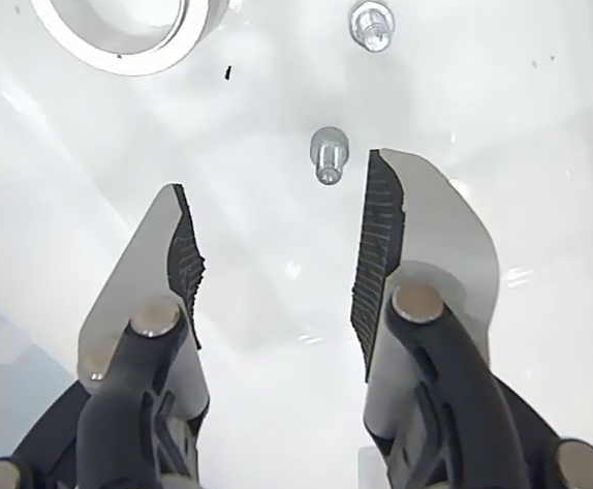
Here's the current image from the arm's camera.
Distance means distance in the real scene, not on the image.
1. Tell me how far it is between point (x=158, y=149) and point (x=319, y=212).
~6.0cm
2. Tell me how far it is between point (x=457, y=20) and point (x=431, y=118).
~3.1cm
3. Tell me how far it is between point (x=430, y=4) and point (x=27, y=315).
~21.2cm
4. point (x=158, y=149) vs point (x=557, y=93), which is further away
point (x=158, y=149)
5. Which is nearer to the camera, would you say: point (x=431, y=118) or point (x=430, y=4)?
point (x=430, y=4)
6. How far back from the lens is point (x=319, y=212)?
~18.1cm
7. Answer this for the image: point (x=27, y=315) closer to the camera than point (x=457, y=20)?
nope
